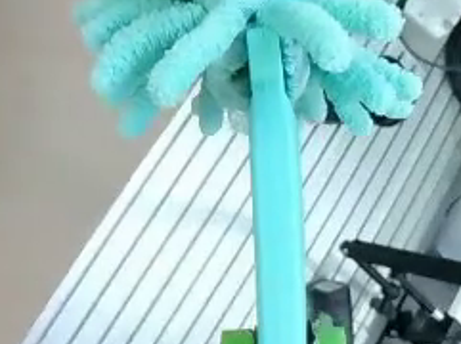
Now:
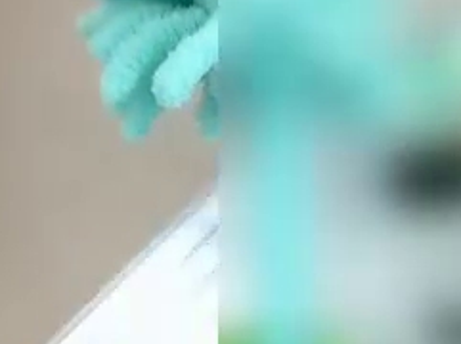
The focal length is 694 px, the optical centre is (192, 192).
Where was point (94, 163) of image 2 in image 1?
[0, 219]
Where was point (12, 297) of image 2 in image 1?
out of view
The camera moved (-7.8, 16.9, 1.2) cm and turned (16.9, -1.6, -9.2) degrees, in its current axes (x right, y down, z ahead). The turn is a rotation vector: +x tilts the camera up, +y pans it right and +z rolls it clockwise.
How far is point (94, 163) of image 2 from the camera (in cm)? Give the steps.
Match in image 1: (0, 219)
Lens distortion: too large to triangulate
Depth by eye ≈ 48.7 cm
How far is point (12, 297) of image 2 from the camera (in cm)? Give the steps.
Match in image 1: out of view, so can't triangulate
Depth by eye ≈ 45.2 cm
